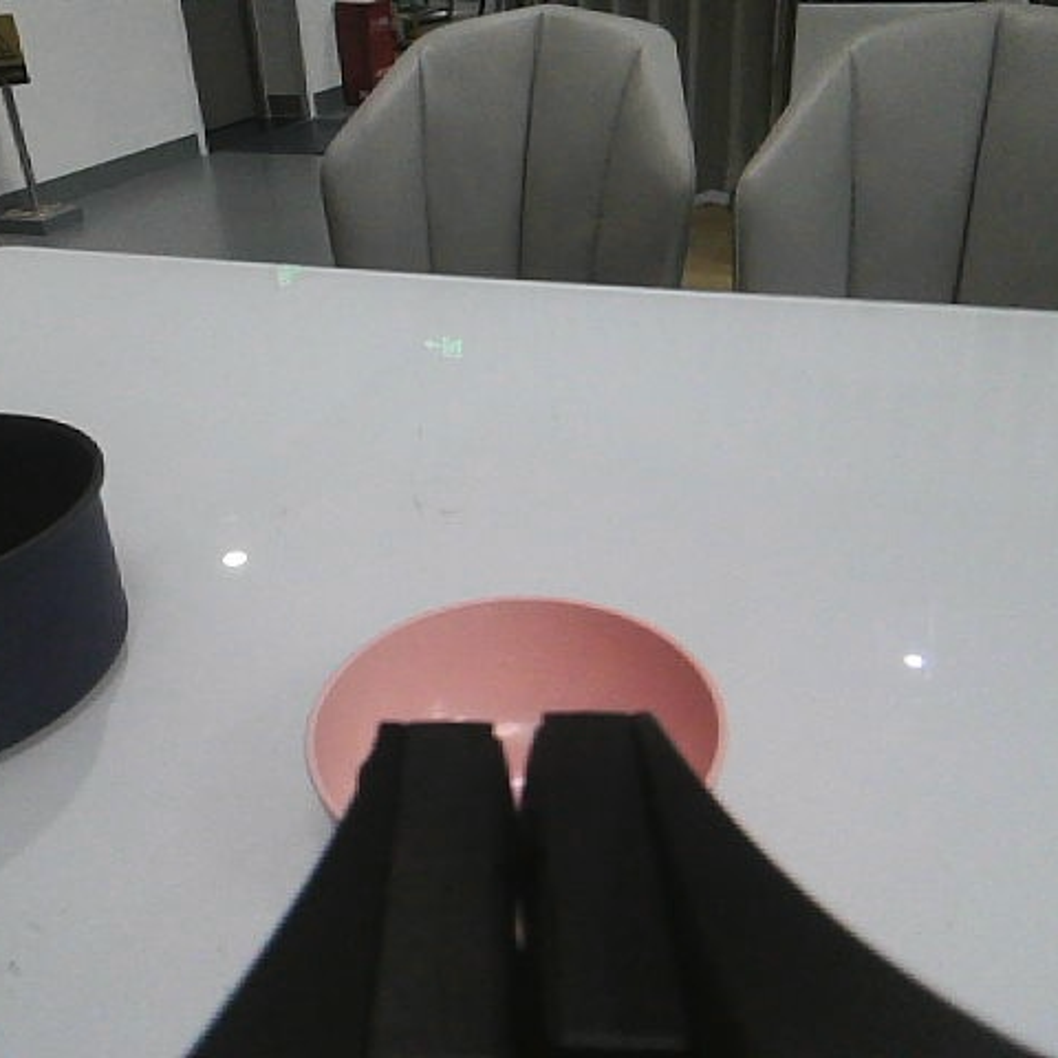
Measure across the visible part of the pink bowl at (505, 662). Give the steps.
Physical size ≈ 13.2 cm
Edge pixels: (310, 716), (710, 680)
Size in pixels = √((710 − 310)² + (716 − 680)²) = 402 px
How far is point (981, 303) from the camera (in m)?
1.187
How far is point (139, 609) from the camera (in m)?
0.516
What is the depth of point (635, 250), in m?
1.264
